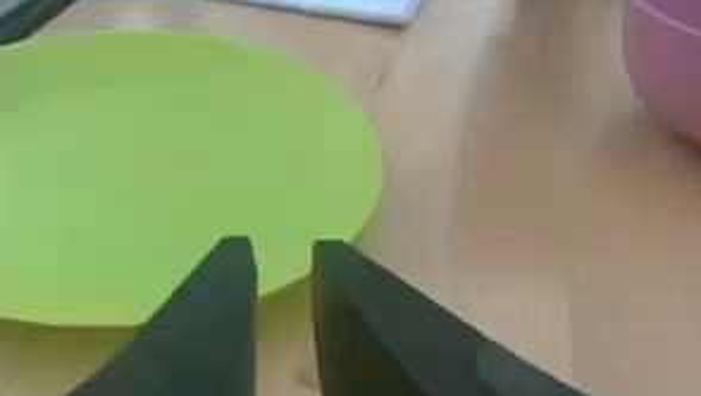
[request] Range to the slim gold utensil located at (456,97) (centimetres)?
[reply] no slim gold utensil in view
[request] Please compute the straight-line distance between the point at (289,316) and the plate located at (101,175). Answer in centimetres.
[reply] about 12.4cm
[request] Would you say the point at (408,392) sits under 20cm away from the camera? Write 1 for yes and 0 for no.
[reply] 1
